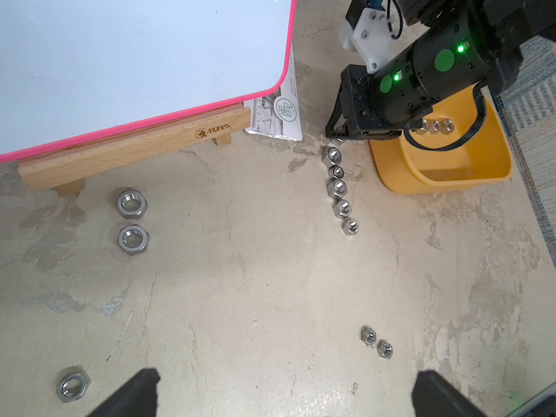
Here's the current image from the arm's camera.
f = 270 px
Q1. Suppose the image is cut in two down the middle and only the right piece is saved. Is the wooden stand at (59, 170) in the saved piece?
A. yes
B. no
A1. B

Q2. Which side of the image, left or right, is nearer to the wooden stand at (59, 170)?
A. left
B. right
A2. A

